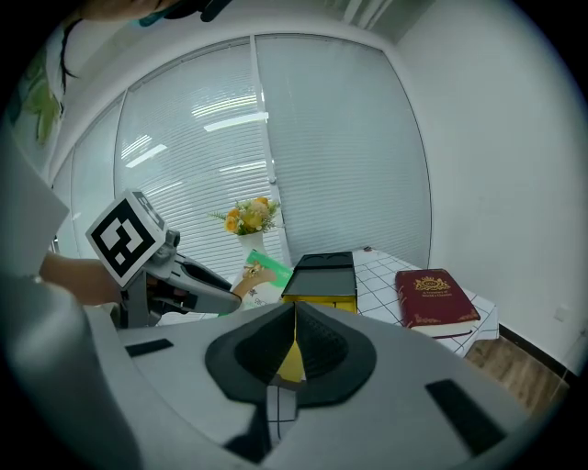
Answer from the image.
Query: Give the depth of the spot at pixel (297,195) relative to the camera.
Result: The camera is 668 mm from the spot at pixel (297,195).
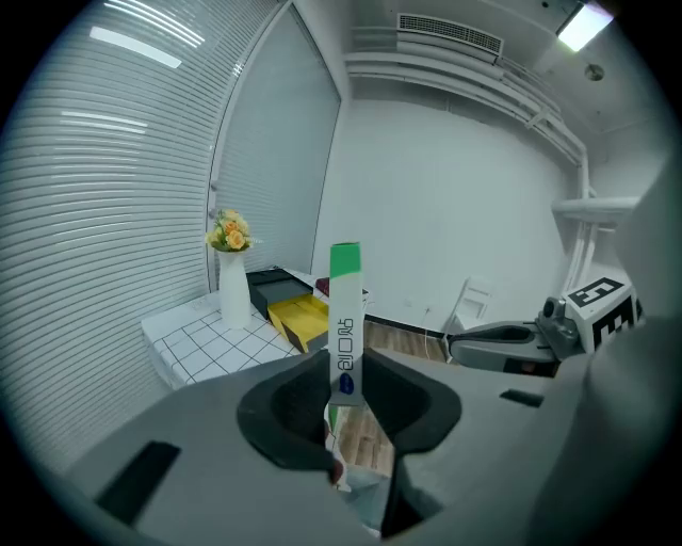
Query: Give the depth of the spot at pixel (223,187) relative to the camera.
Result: The camera is 531 mm from the spot at pixel (223,187).
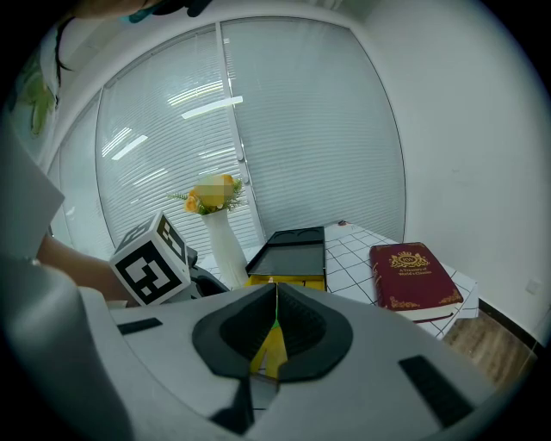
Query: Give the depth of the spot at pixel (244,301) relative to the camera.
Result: The camera is 73 mm from the spot at pixel (244,301).
